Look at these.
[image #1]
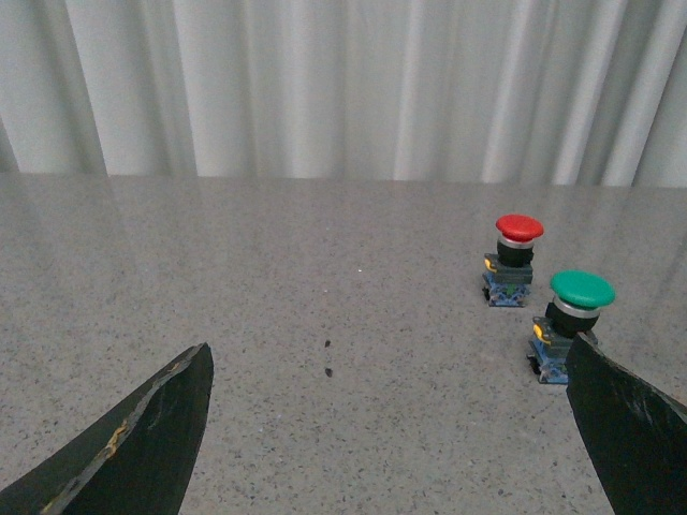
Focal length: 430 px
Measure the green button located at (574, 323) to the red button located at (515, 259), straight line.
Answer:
From the green button located at (574, 323) to the red button located at (515, 259) it is 10 centimeters.
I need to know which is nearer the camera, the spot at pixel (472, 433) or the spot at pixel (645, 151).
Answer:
The spot at pixel (472, 433) and the spot at pixel (645, 151) differ in depth, and the closer of them is the spot at pixel (472, 433).
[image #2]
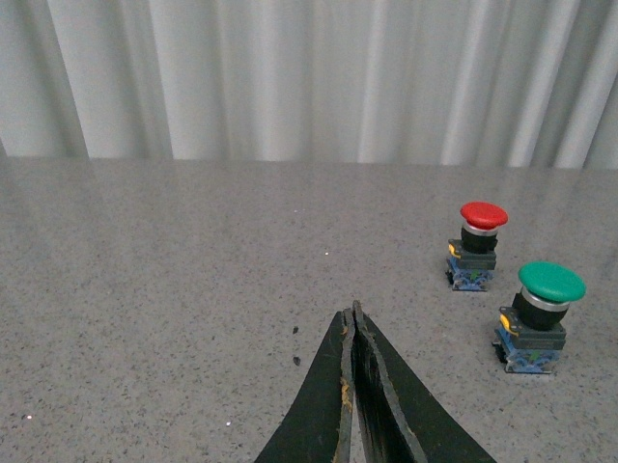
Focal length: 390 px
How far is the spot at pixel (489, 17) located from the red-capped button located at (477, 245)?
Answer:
Going straight from the spot at pixel (489, 17) to the red-capped button located at (477, 245) covers 40 centimeters.
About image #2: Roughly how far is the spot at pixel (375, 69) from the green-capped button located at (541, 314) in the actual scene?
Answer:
Between the spot at pixel (375, 69) and the green-capped button located at (541, 314), the distance is 45 centimeters.
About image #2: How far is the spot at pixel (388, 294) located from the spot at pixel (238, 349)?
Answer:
Taking depth into account, the spot at pixel (388, 294) and the spot at pixel (238, 349) are 14 centimeters apart.
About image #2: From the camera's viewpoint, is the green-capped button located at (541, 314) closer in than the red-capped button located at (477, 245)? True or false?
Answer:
True
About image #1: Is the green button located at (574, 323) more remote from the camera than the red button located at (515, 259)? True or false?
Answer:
False
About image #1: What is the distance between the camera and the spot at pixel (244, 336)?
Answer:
Relative to the camera, the spot at pixel (244, 336) sits at a depth of 34 centimeters.
